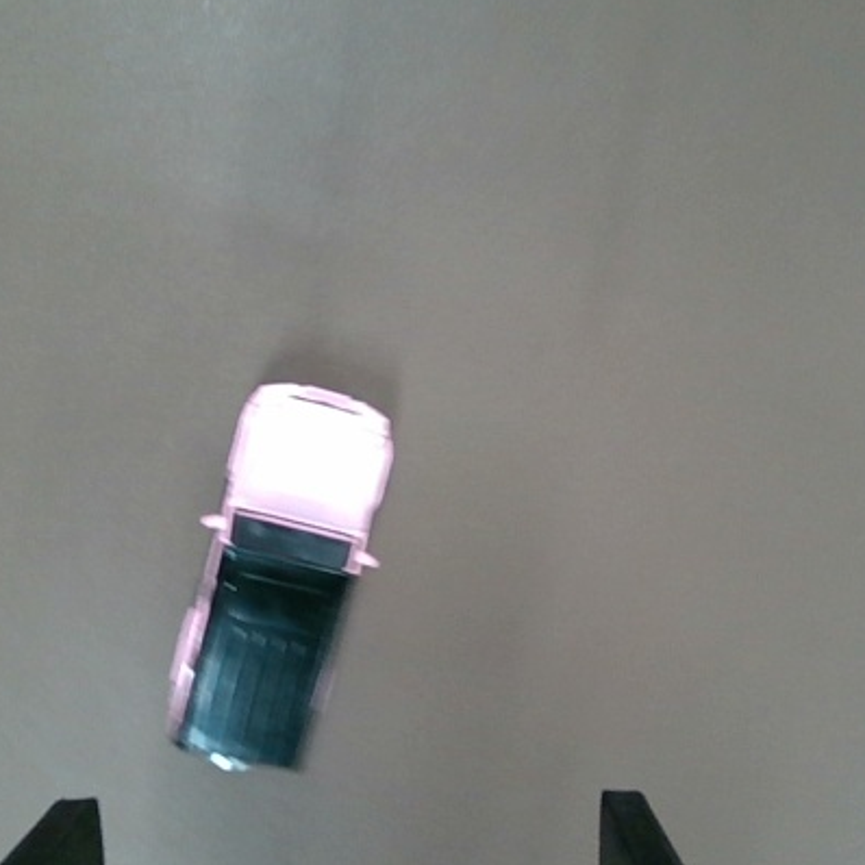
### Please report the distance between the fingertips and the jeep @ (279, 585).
Approx. 114 mm.

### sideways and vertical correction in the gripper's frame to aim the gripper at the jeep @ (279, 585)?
Left 31 mm, up 24 mm.

